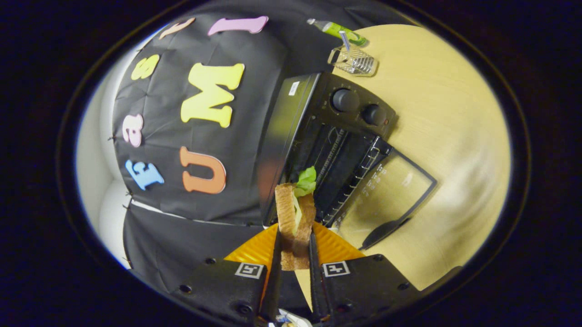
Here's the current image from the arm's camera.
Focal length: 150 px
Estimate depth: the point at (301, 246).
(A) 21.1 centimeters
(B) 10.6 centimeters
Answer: B
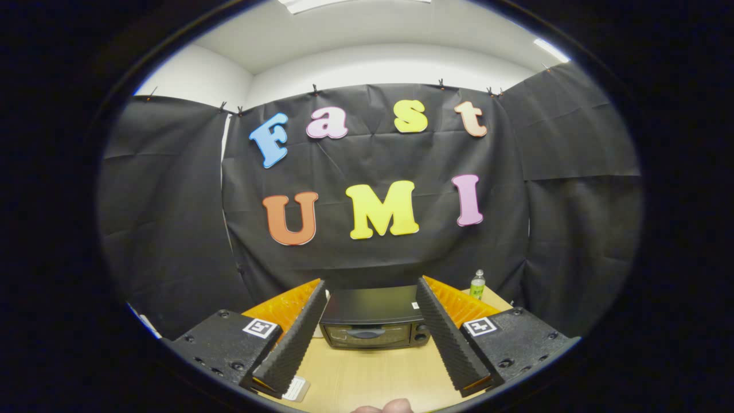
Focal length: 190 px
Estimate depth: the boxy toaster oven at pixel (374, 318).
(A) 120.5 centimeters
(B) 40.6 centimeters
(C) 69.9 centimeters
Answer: B
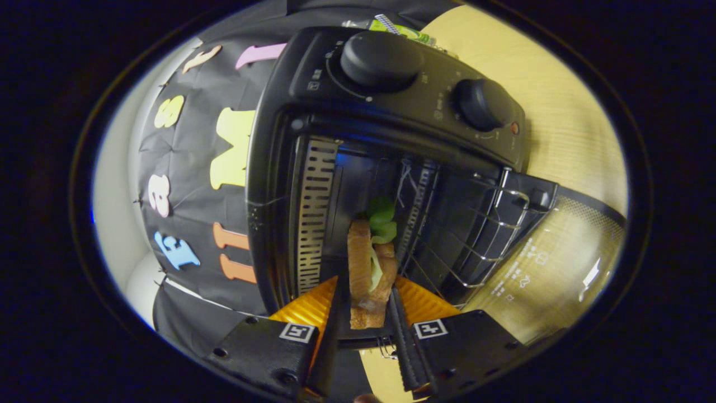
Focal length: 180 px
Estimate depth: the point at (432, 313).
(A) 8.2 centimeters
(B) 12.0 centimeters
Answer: A
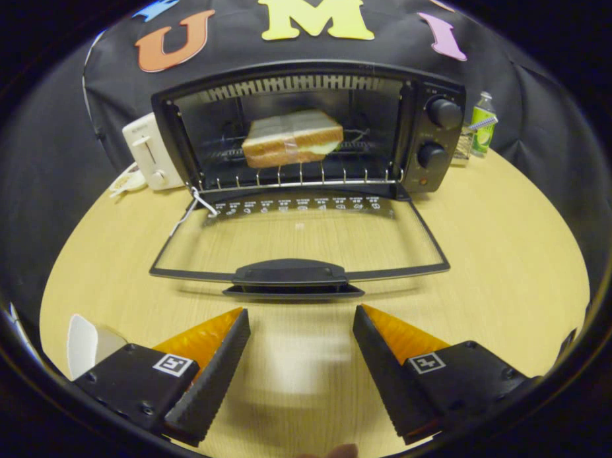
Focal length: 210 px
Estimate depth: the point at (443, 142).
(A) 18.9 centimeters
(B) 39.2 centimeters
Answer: A
